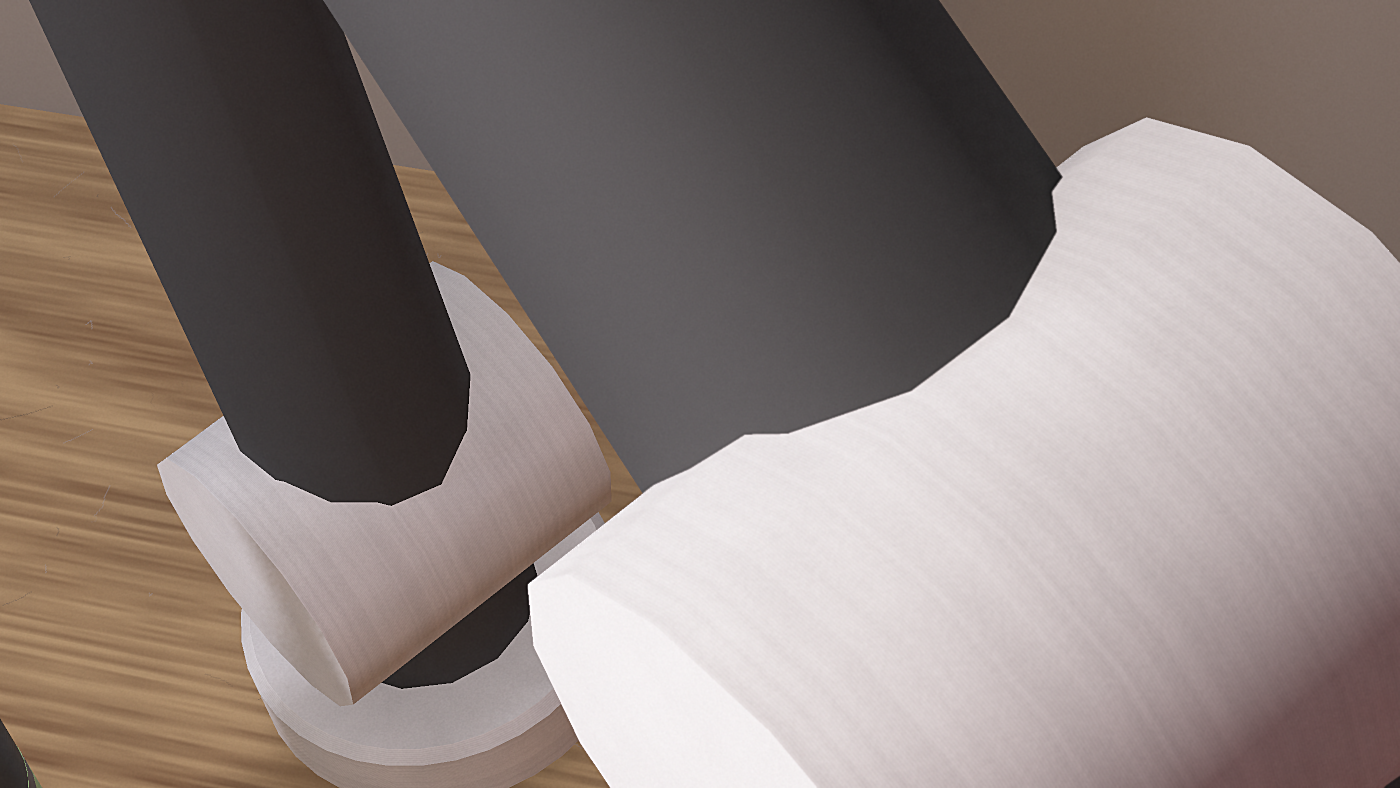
Need the farther of the surface at 257,169 and the surface at 1256,563 from the camera. Answer: the surface at 257,169
Need the farther of the surface at 843,417 and the surface at 583,455 from the camera. Answer: the surface at 583,455
Along the viewing direction, how far away is the surface at 517,732 (cm)? Answer: 107.9 cm
